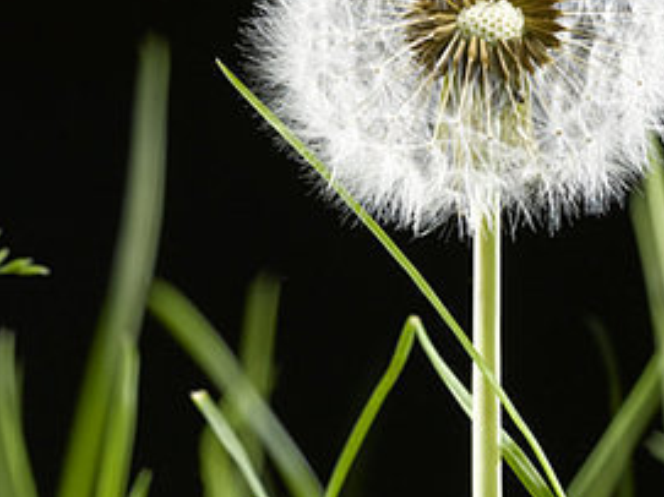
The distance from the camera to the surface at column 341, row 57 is 0.22 metres.
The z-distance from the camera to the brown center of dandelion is 0.21 metres.
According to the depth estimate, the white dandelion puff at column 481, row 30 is 0.21 metres from the camera.
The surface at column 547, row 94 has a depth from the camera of 0.22 metres.
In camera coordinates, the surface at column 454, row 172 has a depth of 0.21 metres.
